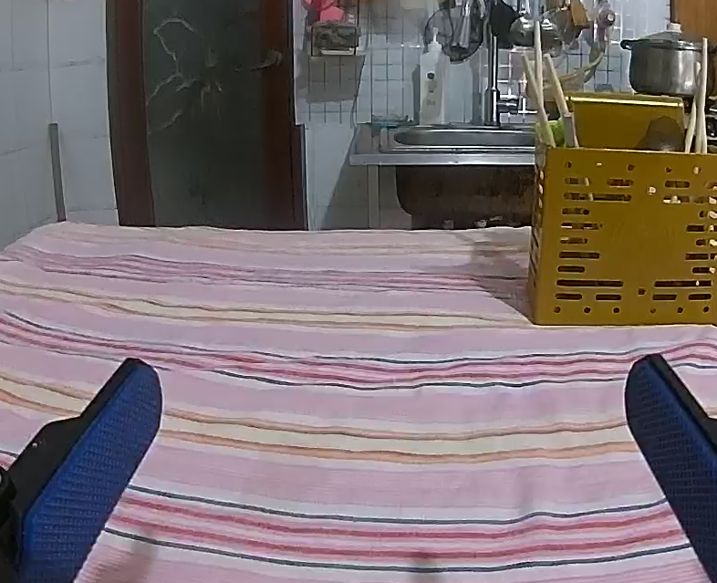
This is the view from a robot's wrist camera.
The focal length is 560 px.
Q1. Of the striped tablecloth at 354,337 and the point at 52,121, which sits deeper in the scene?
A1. The point at 52,121.

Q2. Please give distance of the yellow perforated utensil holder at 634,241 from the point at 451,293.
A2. 15.1 cm.

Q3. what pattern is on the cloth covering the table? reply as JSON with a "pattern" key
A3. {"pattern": "stripes"}

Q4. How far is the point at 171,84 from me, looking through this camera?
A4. 165.6 cm.

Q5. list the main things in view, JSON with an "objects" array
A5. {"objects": ["table with cloth", "utensil holder", "chopsticks", "sink", "faucet", "door", "pot with lid", "hanging kitchen utensils", "bottle", "gripper fingers"]}

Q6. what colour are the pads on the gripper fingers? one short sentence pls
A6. The gripper finger pads are blue.

